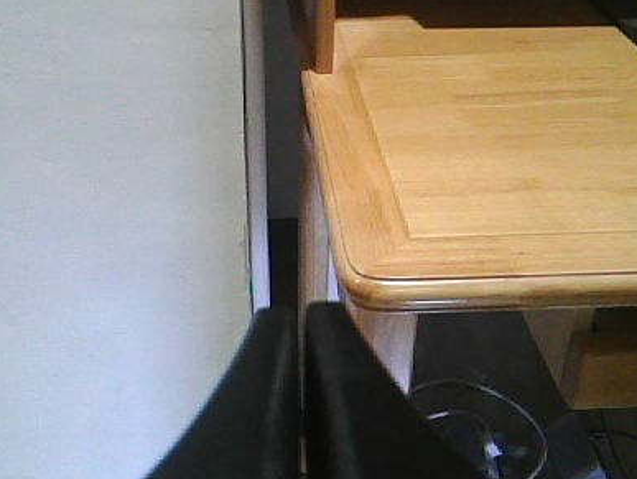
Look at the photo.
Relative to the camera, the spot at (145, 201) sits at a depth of 768 millimeters.
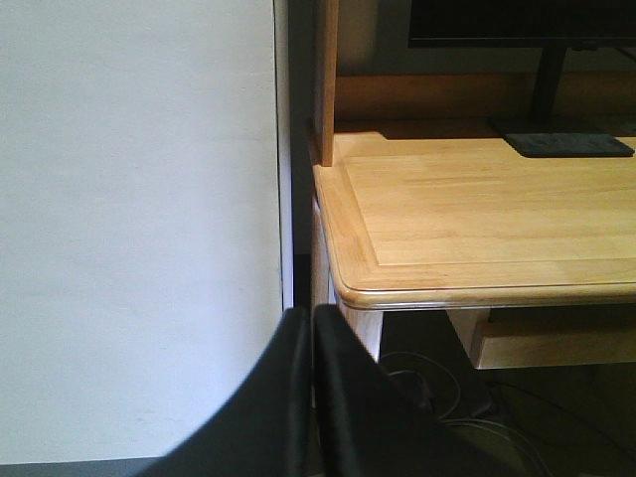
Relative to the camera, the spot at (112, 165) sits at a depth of 702 millimeters.
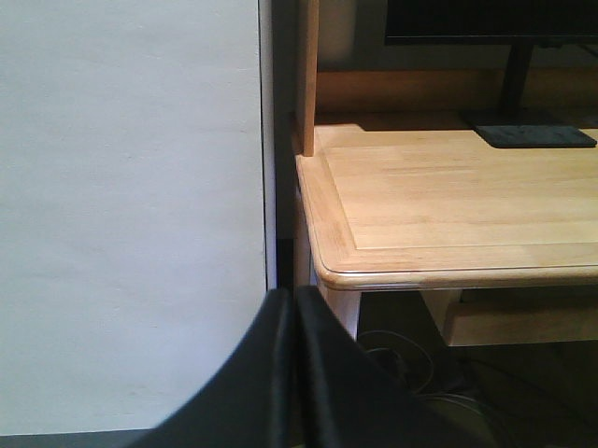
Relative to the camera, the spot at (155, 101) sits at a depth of 668 millimeters.
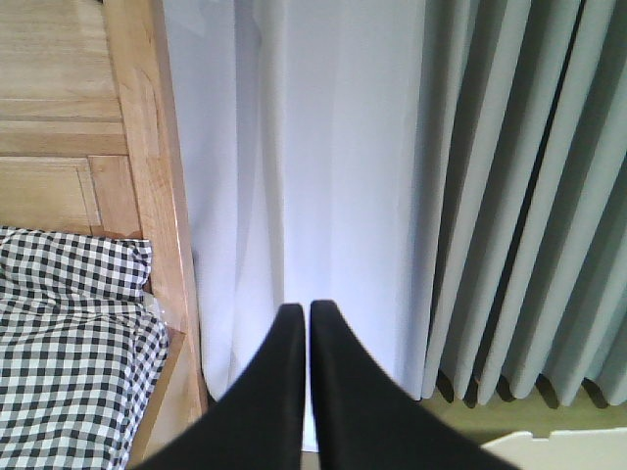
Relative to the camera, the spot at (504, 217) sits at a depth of 990 millimeters.
